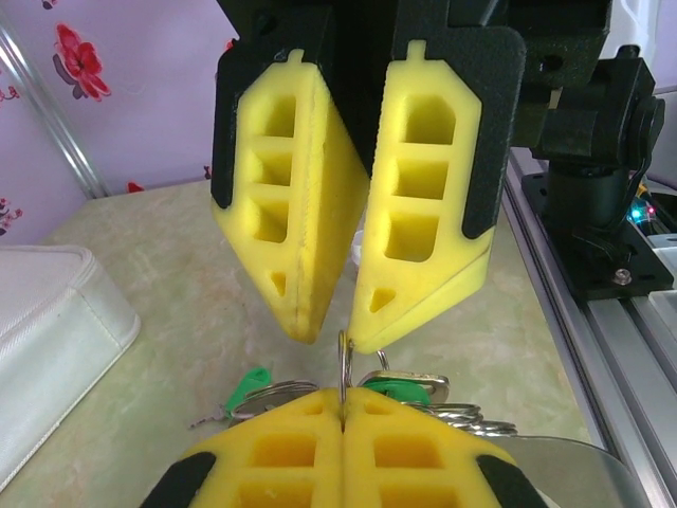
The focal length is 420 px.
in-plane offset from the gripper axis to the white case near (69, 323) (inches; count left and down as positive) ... [9, 6]
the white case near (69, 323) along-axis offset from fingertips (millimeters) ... 199
